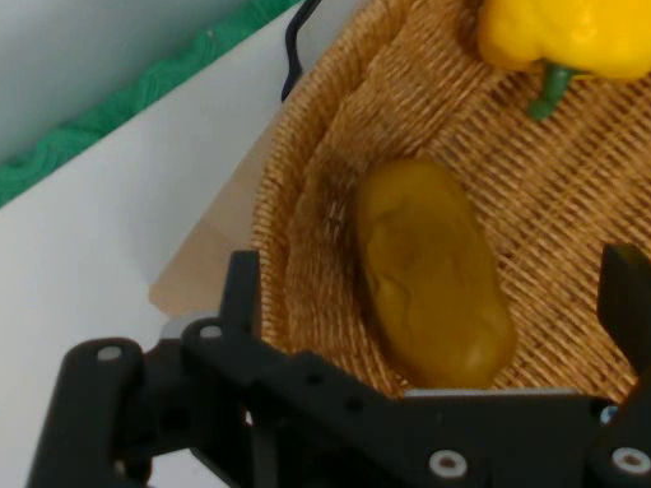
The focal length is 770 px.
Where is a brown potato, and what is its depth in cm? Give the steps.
Location: (428, 272)
Edge pixels: (364, 297), (493, 258)
Span in the image = √((493 − 364)² + (297 − 258)²) = 135 px
Real span ≈ 5.0 cm
Distance from the camera = focal length × real span / span in the image = 770 × 5.0 / 135 = 28.5 cm
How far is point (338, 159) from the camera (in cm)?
32.5
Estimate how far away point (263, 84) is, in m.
0.39
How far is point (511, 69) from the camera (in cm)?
32.9
